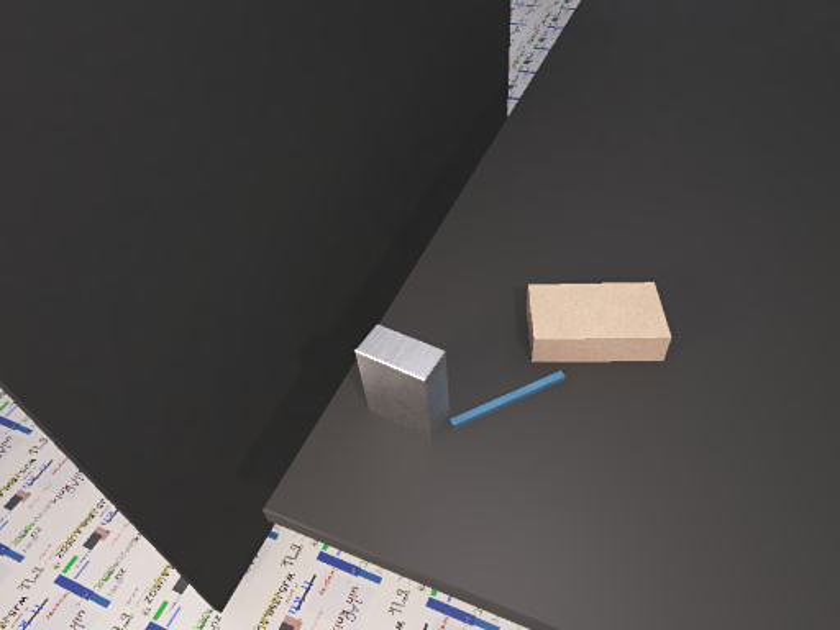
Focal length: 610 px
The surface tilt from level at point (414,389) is 90 degrees.
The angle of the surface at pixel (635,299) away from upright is 90 degrees.
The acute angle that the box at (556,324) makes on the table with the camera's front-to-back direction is 83 degrees.
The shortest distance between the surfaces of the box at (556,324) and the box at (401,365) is 4.9 inches.
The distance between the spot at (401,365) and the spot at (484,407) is 5.4 inches.
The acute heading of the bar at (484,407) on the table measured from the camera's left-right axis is 25 degrees.
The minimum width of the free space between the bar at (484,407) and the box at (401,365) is 0.3 inches.
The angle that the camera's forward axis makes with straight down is 44 degrees.
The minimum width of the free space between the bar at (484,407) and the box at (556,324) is 0.7 inches.
